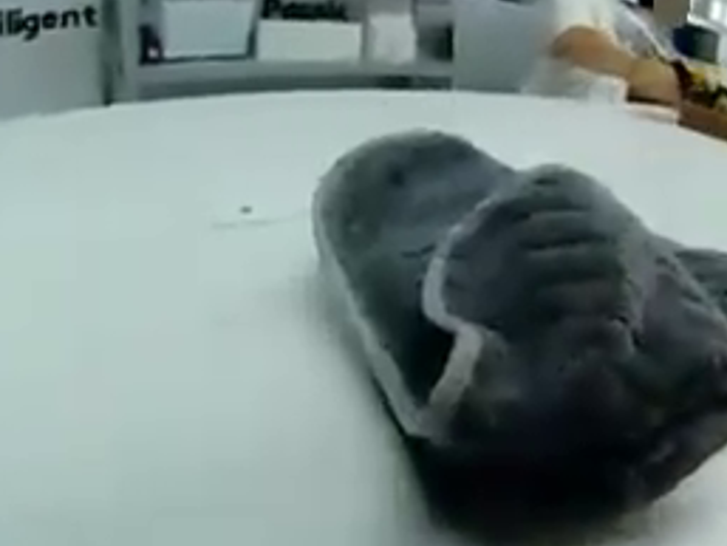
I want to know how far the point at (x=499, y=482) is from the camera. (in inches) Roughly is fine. 7 in
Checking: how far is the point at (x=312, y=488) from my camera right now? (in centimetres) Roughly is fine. 18 cm
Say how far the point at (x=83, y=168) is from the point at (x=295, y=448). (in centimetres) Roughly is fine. 44 cm
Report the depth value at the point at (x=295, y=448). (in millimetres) 199 mm
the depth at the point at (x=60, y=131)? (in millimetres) 710 mm
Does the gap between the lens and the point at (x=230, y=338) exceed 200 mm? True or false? true
